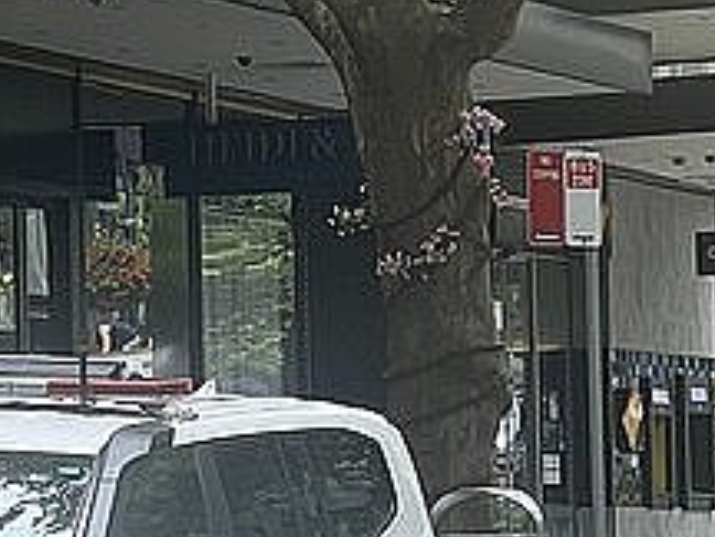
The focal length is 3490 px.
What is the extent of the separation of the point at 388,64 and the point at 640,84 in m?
6.51

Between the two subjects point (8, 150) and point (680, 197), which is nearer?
point (8, 150)

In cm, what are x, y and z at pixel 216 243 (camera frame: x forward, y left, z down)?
(2563, 103, -18)

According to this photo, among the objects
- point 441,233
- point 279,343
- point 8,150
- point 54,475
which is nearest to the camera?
point 54,475

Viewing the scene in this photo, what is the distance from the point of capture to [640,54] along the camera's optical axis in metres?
24.3

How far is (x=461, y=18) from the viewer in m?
18.3

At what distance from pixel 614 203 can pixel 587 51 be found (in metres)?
8.37

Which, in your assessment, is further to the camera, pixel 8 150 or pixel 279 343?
pixel 279 343

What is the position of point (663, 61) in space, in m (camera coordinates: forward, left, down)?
(28.57, -2.51, -1.70)

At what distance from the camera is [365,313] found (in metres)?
27.5

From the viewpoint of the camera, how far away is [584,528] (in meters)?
31.4

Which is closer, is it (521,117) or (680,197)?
(521,117)

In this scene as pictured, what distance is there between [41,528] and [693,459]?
22.4 metres

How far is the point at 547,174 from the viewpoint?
1737cm

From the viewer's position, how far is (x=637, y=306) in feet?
106

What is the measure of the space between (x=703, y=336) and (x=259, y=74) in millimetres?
10668

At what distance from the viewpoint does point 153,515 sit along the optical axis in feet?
40.4

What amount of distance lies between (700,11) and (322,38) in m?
6.90

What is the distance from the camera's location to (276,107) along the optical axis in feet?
87.0

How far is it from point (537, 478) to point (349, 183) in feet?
31.7

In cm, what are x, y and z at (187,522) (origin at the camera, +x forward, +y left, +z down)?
(1247, 61, 90)

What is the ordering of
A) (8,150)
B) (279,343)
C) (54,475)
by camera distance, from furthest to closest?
(279,343), (8,150), (54,475)

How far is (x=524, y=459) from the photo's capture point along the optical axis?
101 ft
